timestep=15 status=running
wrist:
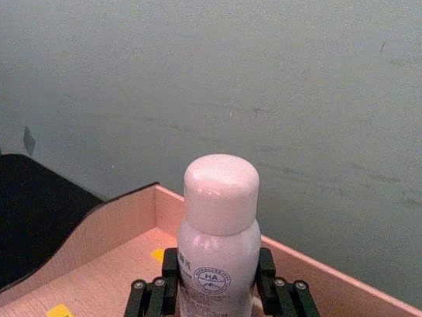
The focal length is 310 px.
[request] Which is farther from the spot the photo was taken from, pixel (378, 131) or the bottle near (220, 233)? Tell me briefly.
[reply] The more distant is pixel (378, 131).
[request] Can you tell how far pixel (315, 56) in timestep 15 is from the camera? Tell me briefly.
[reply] I'd say 27.9 centimeters.
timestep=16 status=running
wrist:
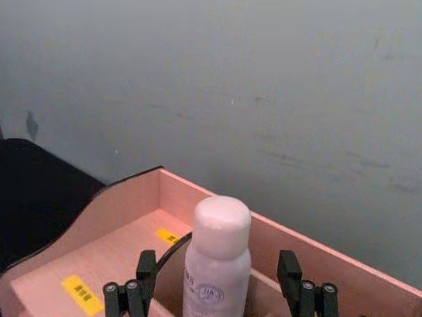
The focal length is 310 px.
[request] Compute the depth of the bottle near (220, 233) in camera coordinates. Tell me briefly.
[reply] The camera is 17.4 centimeters from the bottle near (220, 233).
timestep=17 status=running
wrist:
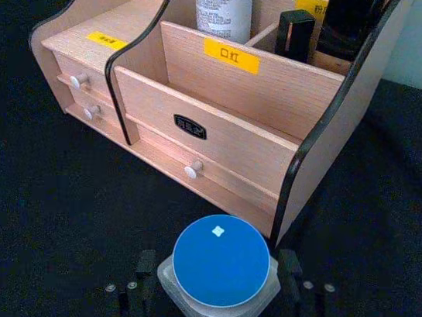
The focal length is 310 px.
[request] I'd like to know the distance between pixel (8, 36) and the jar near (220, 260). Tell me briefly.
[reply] Looks like 53.5 centimeters.
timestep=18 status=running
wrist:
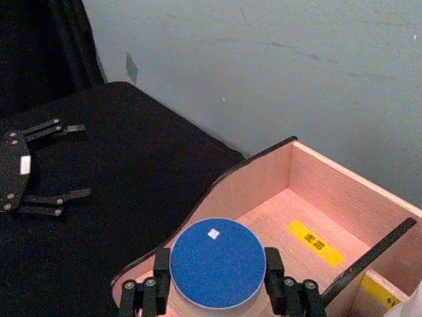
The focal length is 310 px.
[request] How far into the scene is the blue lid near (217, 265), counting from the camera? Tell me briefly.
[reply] The depth is 14.7 centimeters.
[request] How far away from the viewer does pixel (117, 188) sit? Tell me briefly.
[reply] About 44.4 centimeters.
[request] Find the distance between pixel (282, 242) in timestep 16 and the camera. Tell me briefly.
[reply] 26.6 centimeters or so.
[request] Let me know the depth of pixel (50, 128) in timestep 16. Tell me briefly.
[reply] About 68.1 centimeters.
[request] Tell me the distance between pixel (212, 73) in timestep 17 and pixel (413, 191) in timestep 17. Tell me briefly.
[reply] Around 19.3 centimeters.
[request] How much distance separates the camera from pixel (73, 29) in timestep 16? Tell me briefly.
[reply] Its depth is about 52.0 centimeters.
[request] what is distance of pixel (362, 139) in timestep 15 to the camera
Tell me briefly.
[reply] It's 27.5 centimeters away.
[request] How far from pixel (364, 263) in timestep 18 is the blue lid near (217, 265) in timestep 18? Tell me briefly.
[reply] About 8.9 centimeters, straight-line.
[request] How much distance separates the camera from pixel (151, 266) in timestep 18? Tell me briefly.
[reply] Its depth is about 23.3 centimeters.
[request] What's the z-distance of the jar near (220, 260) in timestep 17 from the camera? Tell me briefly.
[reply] Maybe 16.1 centimeters.
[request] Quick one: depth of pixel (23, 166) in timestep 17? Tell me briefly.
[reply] Estimated at 29.1 centimeters.
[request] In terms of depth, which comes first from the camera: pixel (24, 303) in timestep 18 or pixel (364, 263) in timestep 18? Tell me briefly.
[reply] Pixel (364, 263) in timestep 18 sits closer.
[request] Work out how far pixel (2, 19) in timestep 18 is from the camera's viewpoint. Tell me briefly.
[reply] Its depth is about 69.9 centimeters.
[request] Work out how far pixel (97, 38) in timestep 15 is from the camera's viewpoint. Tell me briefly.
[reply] The camera is 46.1 centimeters from pixel (97, 38) in timestep 15.
